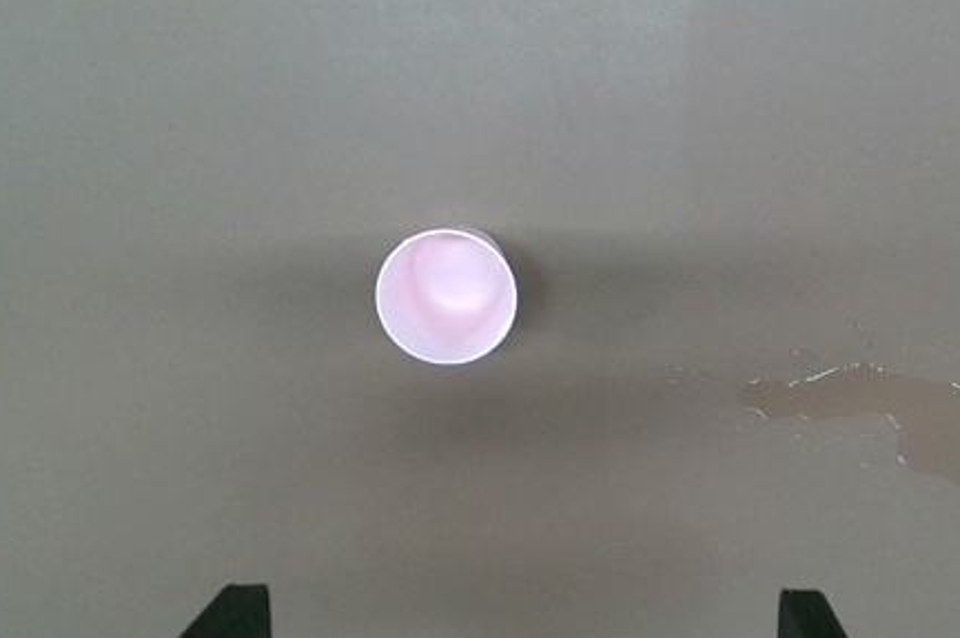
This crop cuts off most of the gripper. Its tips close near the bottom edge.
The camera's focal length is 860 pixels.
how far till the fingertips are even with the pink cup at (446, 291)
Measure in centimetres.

38.7 centimetres

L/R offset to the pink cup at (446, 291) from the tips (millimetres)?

77 millimetres to the left

